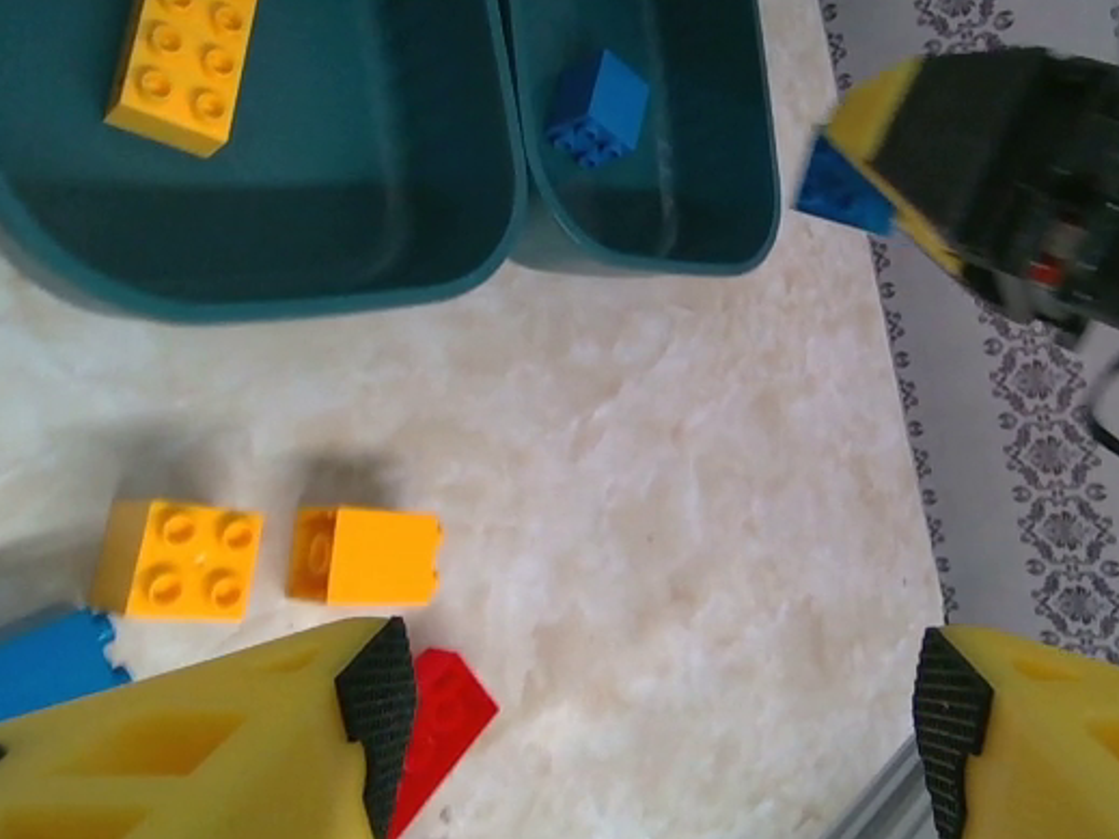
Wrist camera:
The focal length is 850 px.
The blue brick near (598, 108) — how wide is it in reality? Give it in cm. A rough figure will do. Format: JSON
=> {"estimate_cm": 4}
would the orange-yellow cube near (358, 557) be more than 1 centimetre across
Format: JSON
=> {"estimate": true}
I need the length of the orange-yellow cube near (358, 557). Give it in cm. A rough figure will do. Format: JSON
=> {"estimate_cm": 5}
Estimate the camera's range to the orange-yellow cube near (358, 557). Give it in cm. A rough figure will do. Format: JSON
=> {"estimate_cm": 28}
